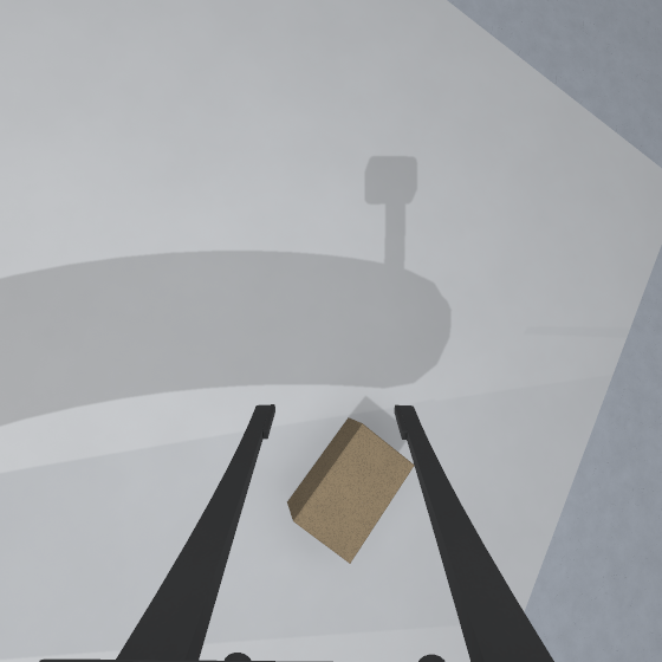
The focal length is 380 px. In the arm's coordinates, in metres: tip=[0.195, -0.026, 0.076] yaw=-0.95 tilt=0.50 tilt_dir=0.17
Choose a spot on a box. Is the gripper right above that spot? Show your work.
Box: pixel (349, 488)
Going straight down, the gripper lands at: (299, 394)
Gap right in the picture ≈ 0.029 m
Gap up in the picture ≈ -0.061 m
Picture right, in the arm's axes = (cos(yaw), sin(yaw)) = (cos(-0.95), sin(-0.95)) = (0.582, -0.813)
Picture up, in the arm's axes = (-sin(yaw), cos(yaw)) = (0.813, 0.582)
Move = gap right × picture right + gap up × picture up = 0.029 × (0.582, -0.813) + (-0.061) × (0.813, 0.582) = (-0.033, -0.059) m
Goal = tip + move = (0.195, -0.026) + (-0.033, -0.059) = (0.162, -0.085) m
Distance to move = √((-0.033)² + (-0.059)²) = 0.068 m
Lined up (within 0.02 m)? 0.068 ≥ 0.02, so no
